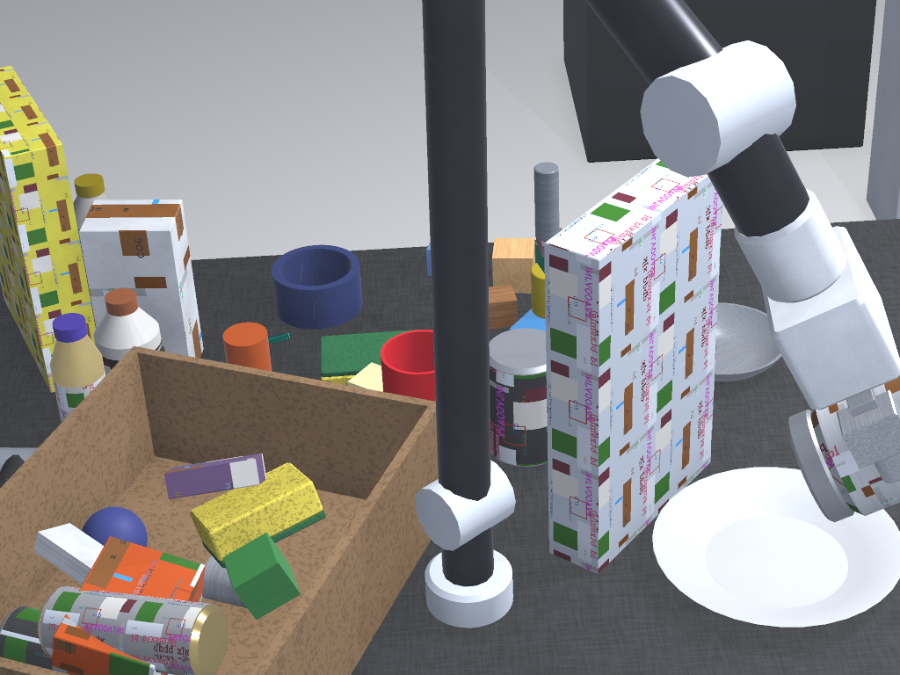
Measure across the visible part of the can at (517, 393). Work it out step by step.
Physical span ≈ 12.6 cm
Opposite edges: (517, 329), (519, 466)
Span in the image = √((519 - 517)² + (466 - 329)²) = 137 px
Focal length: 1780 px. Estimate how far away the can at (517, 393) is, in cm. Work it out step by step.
Distance from the camera = focal length · physical span / span in the image = 1780 · 12.6 / 137 = 163.7 cm
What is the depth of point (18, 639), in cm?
139.8
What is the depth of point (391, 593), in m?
1.480
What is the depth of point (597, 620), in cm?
146.0
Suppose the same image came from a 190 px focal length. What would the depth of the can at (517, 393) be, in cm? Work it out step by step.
Distance from the camera = focal length · physical span / span in the image = 190 · 12.6 / 137 = 17.5 cm
